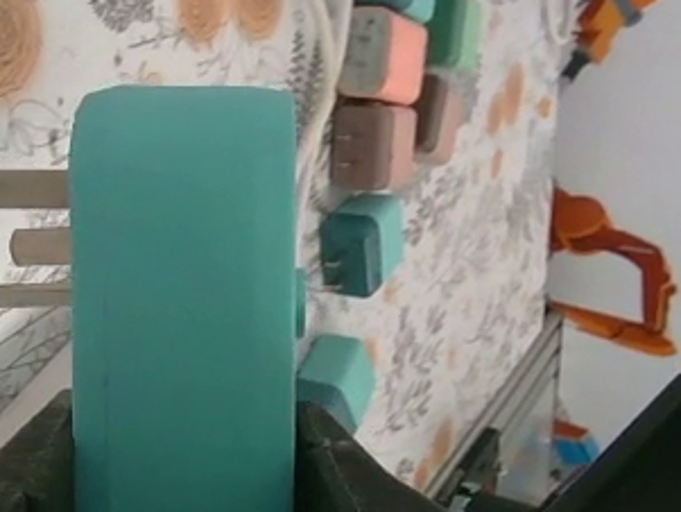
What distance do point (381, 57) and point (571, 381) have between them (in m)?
0.632

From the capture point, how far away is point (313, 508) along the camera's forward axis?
0.361ft

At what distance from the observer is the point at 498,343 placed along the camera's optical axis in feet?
2.541

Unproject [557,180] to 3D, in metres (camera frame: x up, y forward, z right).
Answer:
(0.072, 0.912, 0.206)

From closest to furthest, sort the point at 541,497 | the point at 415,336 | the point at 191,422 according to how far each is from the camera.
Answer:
1. the point at 191,422
2. the point at 415,336
3. the point at 541,497

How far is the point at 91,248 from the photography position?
113 mm

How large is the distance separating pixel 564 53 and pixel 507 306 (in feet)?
0.816

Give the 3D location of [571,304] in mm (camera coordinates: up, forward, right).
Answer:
(-51, 951, 230)

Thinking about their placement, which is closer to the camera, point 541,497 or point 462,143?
point 462,143

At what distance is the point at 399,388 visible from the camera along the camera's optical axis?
0.586 m

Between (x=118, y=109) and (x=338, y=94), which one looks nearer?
(x=118, y=109)

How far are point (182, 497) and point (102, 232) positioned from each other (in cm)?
3.6

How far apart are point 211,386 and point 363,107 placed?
0.341m

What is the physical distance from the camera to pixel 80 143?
0.114m

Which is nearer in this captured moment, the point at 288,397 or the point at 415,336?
the point at 288,397

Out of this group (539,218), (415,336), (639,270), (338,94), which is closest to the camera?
(338,94)

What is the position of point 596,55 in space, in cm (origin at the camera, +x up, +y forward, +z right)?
(17.8, 85.4, 22.4)

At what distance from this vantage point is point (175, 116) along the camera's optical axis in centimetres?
11.6

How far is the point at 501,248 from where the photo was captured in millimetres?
738

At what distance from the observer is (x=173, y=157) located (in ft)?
0.378

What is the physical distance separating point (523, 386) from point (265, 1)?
0.568 metres

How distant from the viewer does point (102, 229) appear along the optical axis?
0.373ft

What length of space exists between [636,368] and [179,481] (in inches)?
35.07
